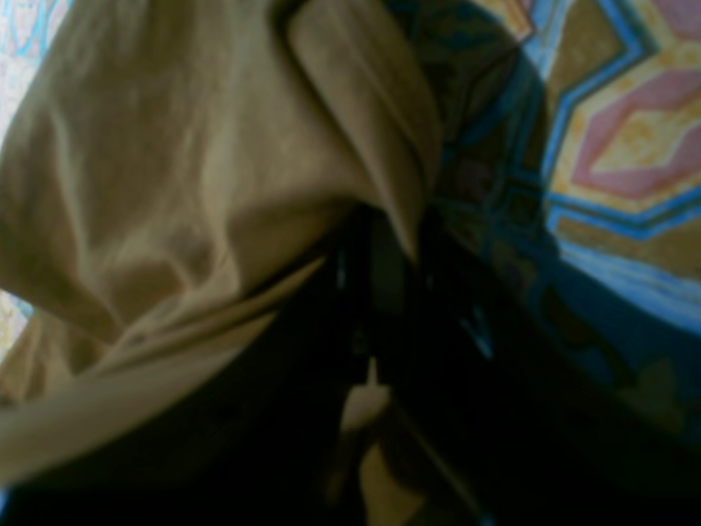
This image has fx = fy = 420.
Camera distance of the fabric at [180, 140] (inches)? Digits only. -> 5.9
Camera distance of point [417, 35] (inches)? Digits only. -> 3.7
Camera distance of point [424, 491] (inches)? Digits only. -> 3.5
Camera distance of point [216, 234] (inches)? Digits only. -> 5.4
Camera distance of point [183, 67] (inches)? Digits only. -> 5.8
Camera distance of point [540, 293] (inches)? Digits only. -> 3.3
